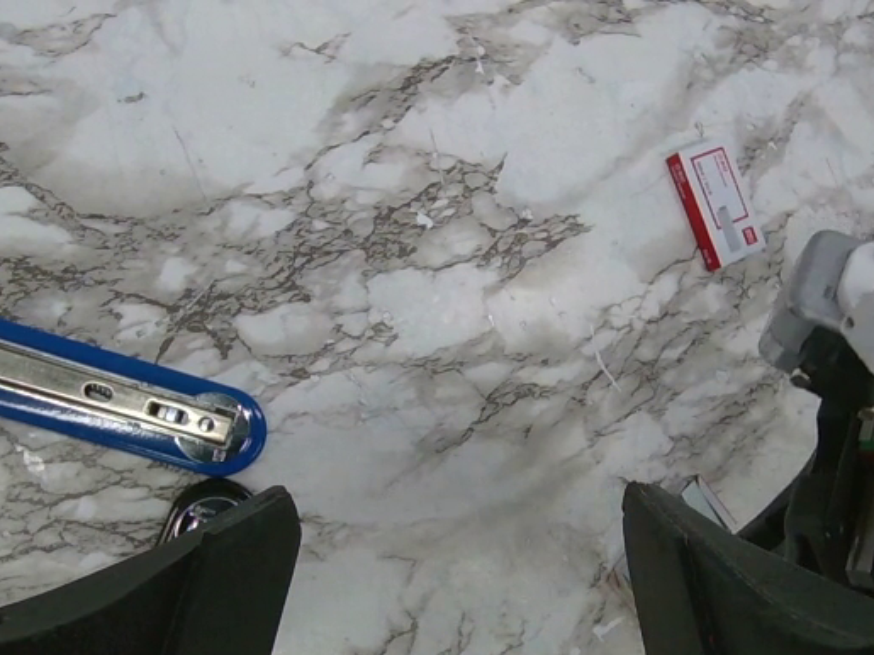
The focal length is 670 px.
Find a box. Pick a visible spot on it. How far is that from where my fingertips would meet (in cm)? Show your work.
Where the fingertips would meet: at (459, 499), depth ~ 14.9 cm
Box: at (706, 177), depth ~ 37.2 cm
Forward = object depth - fingertip depth = 37.2 - 14.9 = 22.3 cm
Right of the fingertips ~ 12.8 cm
Down from the fingertips ~ -15.3 cm
Distance = sqrt(forward**2 + right**2 + down**2) = sqrt(22.3**2 + 12.8**2 + (-15.3)**2) = 29.9 cm
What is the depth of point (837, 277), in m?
0.18
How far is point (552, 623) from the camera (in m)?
0.33
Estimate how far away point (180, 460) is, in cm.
25.9
